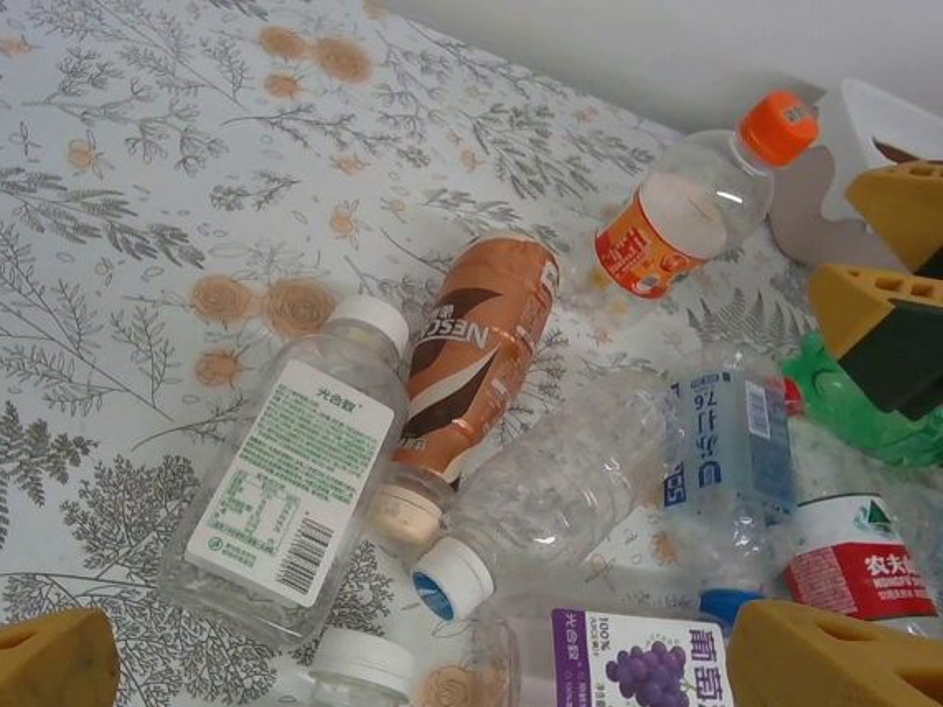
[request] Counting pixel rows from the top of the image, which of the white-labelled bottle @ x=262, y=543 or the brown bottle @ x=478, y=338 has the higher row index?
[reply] the white-labelled bottle
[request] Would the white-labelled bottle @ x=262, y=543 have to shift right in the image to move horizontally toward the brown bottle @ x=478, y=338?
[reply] yes
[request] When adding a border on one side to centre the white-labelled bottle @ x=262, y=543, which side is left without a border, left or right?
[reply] right
